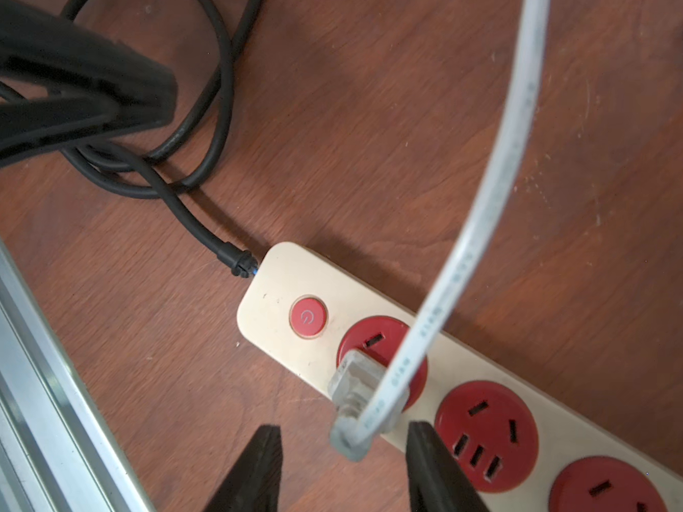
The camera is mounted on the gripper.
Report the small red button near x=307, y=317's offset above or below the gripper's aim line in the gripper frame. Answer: Up by 0.2 centimeters.
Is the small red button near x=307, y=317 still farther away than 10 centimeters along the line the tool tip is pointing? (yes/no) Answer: No.
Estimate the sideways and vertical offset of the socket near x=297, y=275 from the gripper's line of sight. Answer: Left by 2.3 centimeters, then up by 1.5 centimeters.
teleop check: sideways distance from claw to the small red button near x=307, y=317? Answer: Left by 1.8 centimeters.
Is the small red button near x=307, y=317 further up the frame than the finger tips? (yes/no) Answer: Yes.
